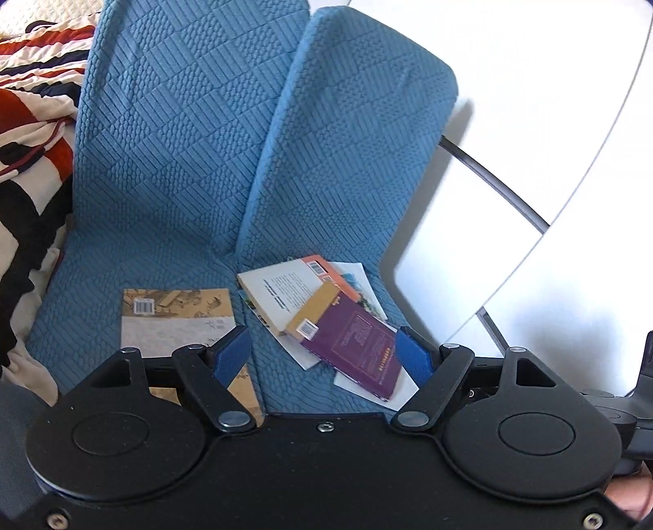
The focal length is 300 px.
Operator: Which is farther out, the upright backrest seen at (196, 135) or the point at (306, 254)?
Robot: the point at (306, 254)
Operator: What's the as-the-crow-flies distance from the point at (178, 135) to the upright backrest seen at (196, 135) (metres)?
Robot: approximately 0.031m
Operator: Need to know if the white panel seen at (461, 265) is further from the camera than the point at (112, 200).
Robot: yes
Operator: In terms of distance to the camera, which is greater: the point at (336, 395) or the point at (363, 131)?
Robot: the point at (363, 131)
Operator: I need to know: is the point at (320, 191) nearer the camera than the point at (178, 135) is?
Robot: no
